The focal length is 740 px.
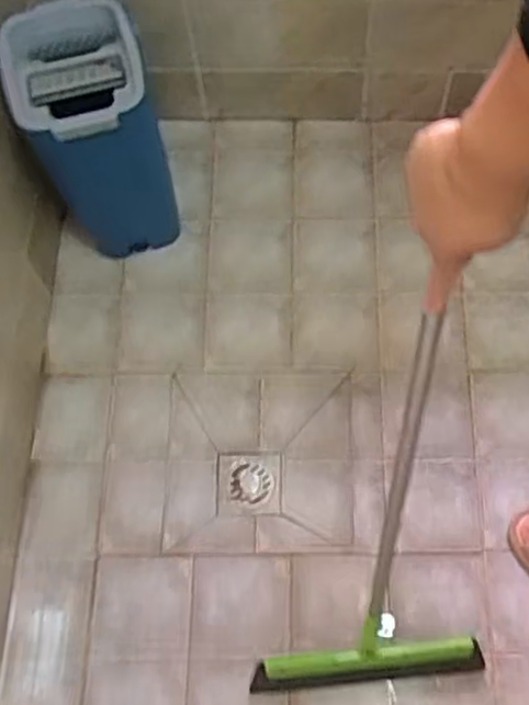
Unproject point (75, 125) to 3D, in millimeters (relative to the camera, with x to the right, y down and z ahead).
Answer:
(-246, -297, 1012)

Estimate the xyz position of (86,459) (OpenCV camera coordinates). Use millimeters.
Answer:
(-282, 173, 1209)

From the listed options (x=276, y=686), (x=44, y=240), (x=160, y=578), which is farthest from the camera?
(x=44, y=240)

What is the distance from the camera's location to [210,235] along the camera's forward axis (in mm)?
1338

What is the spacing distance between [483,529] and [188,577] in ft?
1.526

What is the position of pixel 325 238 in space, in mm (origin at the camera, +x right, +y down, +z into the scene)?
(112, -205, 1348)

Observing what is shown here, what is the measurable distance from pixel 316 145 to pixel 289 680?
94.5 centimetres

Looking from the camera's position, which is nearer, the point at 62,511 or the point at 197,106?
the point at 62,511

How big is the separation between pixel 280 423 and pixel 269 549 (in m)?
0.208

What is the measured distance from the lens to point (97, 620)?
112.1cm

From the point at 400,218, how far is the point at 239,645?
30.85 inches

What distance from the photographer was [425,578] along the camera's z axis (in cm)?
110.7

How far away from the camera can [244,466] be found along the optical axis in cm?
120.8

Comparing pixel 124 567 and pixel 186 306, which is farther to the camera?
pixel 186 306

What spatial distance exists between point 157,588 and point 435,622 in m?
0.427

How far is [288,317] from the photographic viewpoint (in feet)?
4.147

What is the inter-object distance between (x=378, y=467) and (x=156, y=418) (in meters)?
0.374

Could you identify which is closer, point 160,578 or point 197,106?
point 160,578

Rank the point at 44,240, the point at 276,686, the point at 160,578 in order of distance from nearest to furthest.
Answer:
the point at 276,686
the point at 160,578
the point at 44,240

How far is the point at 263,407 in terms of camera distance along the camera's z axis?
1.242 meters

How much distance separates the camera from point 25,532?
1144mm

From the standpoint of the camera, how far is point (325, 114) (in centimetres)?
141.9

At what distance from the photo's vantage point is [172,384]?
1.252 meters
